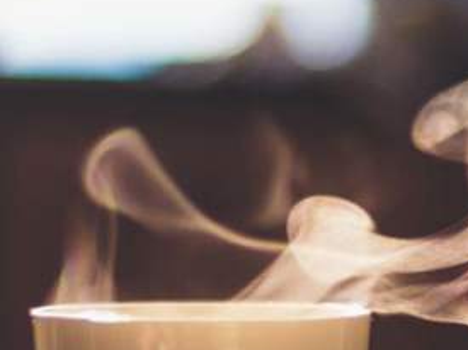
Query: Whats the length of the mug rim near [199, 310]
Give it in m.
Result: 0.093
Query: Checking: how far is the mug rim near [199, 310] from my camera right now (m)?
Result: 0.721
